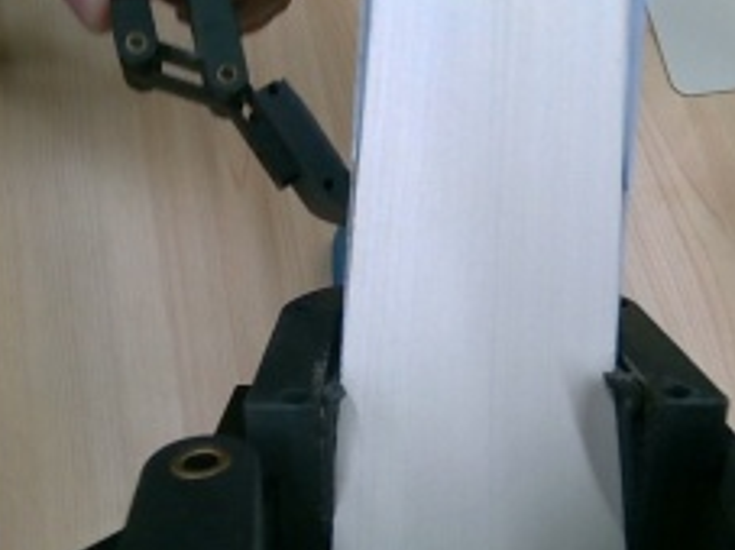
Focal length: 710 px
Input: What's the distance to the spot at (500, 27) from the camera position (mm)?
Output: 87
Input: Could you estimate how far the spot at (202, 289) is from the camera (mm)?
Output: 324
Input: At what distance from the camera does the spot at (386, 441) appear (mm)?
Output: 78
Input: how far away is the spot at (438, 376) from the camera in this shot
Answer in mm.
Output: 80
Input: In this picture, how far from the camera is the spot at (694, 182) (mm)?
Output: 348
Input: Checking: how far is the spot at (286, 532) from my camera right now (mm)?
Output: 74
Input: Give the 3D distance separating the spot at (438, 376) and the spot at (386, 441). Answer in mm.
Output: 9
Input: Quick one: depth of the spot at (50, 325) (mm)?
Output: 316
